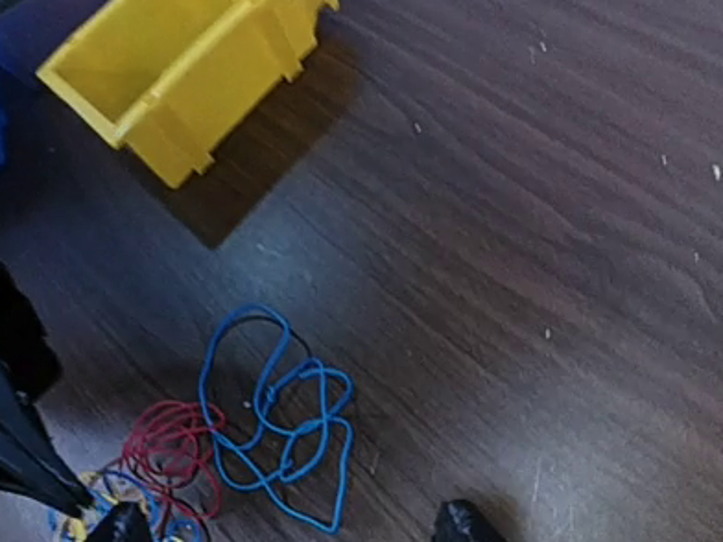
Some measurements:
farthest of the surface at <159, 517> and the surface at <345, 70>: The surface at <345, 70>
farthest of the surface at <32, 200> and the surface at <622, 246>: The surface at <32, 200>
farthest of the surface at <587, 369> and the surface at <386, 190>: The surface at <386, 190>
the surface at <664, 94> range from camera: 34.2 centimeters
